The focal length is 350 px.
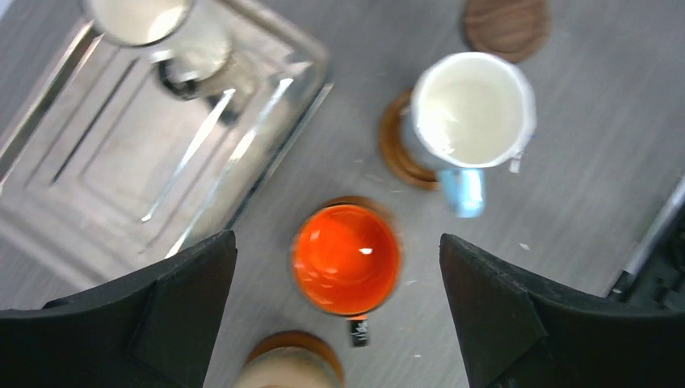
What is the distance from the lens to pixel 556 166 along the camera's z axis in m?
0.362

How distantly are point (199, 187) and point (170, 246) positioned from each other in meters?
0.070

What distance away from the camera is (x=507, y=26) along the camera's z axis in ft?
1.176

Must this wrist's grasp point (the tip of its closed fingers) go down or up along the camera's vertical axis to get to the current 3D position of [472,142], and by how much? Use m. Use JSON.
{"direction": "up", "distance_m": 0.056}

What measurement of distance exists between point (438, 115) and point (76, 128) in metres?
0.376

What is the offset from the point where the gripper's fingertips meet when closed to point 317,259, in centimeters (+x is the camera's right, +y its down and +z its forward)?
(-1.7, 3.4, 13.7)

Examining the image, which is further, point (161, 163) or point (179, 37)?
point (161, 163)

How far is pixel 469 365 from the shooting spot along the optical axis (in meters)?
0.113

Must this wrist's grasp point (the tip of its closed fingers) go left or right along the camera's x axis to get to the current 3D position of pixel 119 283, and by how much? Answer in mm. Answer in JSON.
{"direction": "left", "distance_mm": 55}

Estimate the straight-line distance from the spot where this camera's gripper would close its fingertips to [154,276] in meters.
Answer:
0.074

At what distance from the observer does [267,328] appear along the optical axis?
366 mm

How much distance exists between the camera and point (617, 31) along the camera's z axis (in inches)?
14.25

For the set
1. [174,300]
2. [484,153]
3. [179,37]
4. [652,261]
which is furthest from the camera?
[652,261]

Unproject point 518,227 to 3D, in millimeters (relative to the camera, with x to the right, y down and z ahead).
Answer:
(184, 32, 362)

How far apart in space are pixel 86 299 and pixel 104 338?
0.044 feet

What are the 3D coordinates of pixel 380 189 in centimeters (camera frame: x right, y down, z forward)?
(4.0, -0.7, 36.5)

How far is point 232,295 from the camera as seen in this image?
367 mm

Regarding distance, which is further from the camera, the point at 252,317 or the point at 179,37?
the point at 252,317

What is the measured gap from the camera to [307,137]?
1.203 ft

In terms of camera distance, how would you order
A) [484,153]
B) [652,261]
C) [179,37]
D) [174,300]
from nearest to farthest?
[174,300] → [484,153] → [179,37] → [652,261]

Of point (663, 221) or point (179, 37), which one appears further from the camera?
point (663, 221)

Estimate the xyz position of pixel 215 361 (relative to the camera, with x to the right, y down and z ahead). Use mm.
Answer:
(-134, 175, 367)

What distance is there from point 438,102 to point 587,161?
22.4 cm

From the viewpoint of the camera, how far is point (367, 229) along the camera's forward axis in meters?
0.282

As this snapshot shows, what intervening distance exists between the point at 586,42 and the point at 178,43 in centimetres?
40.1

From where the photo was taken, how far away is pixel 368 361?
364 millimetres

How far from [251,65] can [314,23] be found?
3.17 inches
